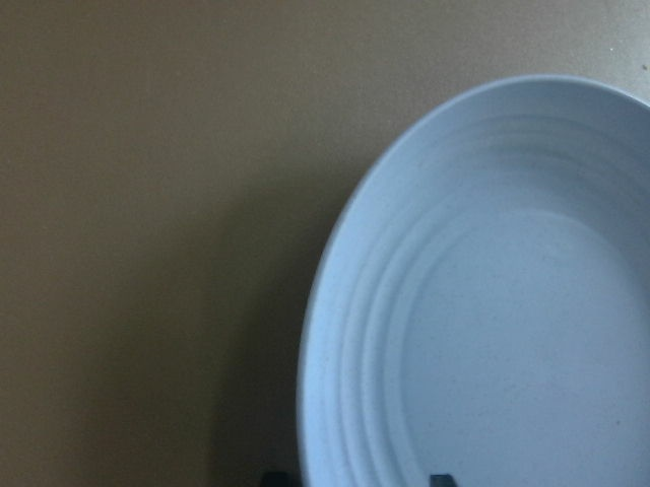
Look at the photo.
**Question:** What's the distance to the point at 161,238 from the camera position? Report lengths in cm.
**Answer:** 14.9 centimeters

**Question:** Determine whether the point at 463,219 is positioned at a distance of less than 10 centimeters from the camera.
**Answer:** Nope

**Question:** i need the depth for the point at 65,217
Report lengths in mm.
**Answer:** 140 millimeters

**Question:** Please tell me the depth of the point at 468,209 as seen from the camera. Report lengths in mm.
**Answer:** 184 millimeters

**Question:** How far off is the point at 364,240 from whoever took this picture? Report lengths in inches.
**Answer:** 6.0 inches

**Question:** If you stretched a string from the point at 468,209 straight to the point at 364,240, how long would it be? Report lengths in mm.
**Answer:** 56 millimeters

